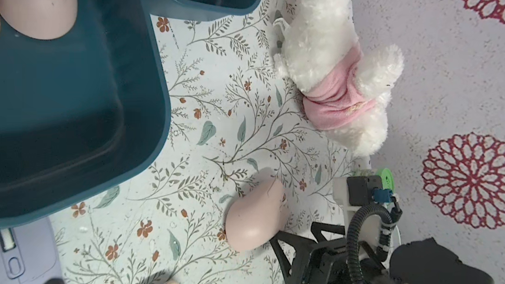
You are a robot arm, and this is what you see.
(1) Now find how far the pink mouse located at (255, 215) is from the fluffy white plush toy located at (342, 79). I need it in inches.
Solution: ~7.9 inches
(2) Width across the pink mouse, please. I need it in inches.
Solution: roughly 2.4 inches
